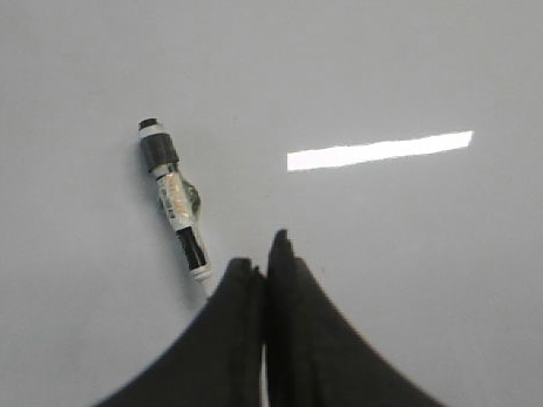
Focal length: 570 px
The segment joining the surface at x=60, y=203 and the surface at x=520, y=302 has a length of 34 centimetres.
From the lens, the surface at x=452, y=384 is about 42 centimetres away.
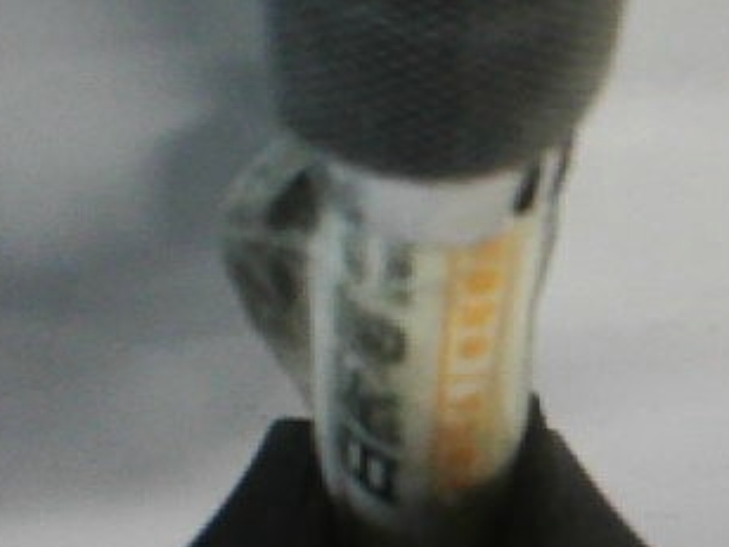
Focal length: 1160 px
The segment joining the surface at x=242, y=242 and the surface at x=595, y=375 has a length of 10 centimetres.
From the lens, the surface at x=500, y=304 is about 9 centimetres away.
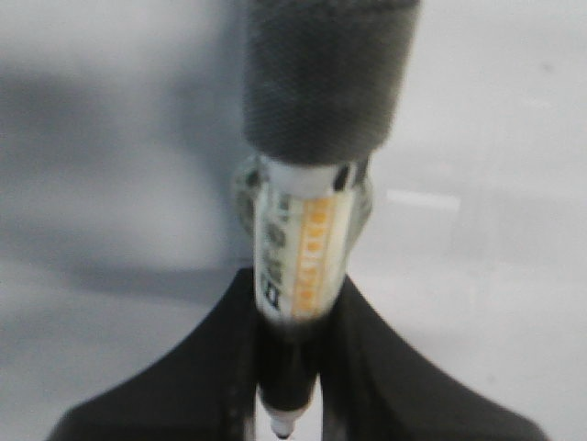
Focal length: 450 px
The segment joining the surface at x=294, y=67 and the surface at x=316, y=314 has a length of 6 centimetres.
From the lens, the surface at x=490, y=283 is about 13 centimetres away.
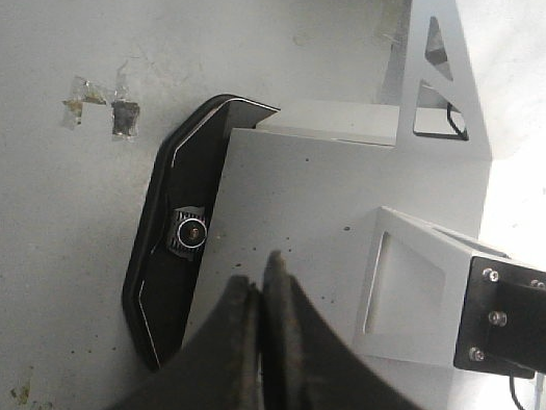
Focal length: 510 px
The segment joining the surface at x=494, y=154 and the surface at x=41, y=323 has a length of 81 centimetres.
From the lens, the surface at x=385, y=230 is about 52 centimetres away.
